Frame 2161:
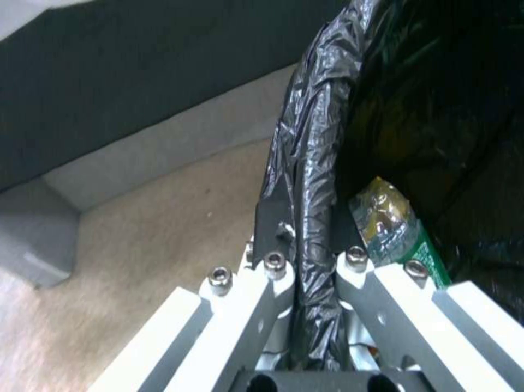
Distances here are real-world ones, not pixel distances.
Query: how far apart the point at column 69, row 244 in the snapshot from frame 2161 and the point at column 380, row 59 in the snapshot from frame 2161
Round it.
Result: Approx. 0.60 metres.
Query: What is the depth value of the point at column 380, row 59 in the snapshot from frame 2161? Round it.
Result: Approx. 0.14 metres.
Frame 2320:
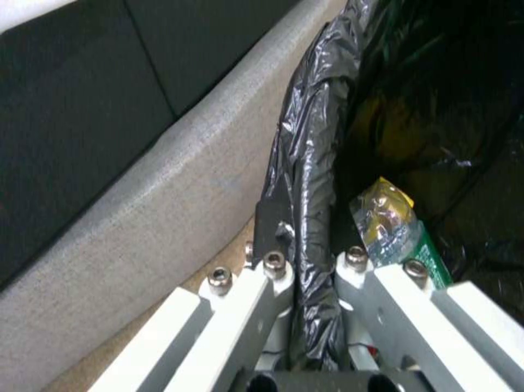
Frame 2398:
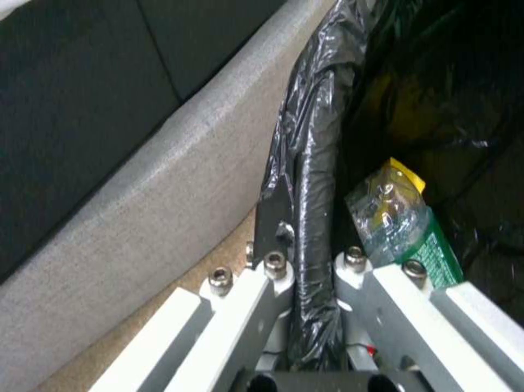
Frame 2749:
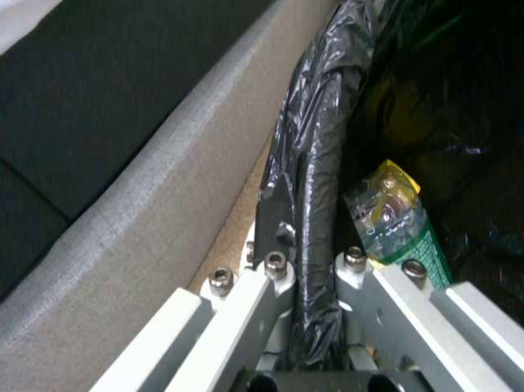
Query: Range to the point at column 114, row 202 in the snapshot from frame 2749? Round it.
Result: Approx. 0.29 metres.
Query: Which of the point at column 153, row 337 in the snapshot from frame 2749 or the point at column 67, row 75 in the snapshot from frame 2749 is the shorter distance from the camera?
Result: The point at column 153, row 337 in the snapshot from frame 2749.
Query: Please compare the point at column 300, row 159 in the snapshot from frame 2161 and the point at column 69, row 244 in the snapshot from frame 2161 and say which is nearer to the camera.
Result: The point at column 300, row 159 in the snapshot from frame 2161.
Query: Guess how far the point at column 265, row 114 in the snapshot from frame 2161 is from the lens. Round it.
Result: Approx. 0.47 metres.
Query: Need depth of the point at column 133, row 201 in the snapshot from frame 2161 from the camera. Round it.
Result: Approx. 0.54 metres.
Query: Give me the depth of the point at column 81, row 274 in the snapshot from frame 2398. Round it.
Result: Approx. 0.30 metres.
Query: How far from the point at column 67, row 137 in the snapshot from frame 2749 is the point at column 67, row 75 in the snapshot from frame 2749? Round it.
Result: Approx. 0.04 metres.
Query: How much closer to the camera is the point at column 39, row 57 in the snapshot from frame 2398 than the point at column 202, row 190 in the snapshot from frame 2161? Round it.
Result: 0.30 metres.
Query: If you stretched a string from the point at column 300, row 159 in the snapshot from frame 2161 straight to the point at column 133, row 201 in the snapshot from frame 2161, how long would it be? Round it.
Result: Approx. 0.51 metres.
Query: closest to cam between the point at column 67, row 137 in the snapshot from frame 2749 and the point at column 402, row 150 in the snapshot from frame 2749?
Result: The point at column 402, row 150 in the snapshot from frame 2749.
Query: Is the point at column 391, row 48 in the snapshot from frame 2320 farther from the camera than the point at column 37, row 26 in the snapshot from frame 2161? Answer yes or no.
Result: No.
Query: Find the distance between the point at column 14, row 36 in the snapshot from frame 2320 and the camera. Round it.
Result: Approx. 0.18 metres.
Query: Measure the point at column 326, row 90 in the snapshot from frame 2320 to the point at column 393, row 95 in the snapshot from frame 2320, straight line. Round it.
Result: Approx. 0.08 metres.
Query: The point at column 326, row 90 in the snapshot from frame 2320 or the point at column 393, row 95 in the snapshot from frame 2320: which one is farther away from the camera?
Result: The point at column 393, row 95 in the snapshot from frame 2320.
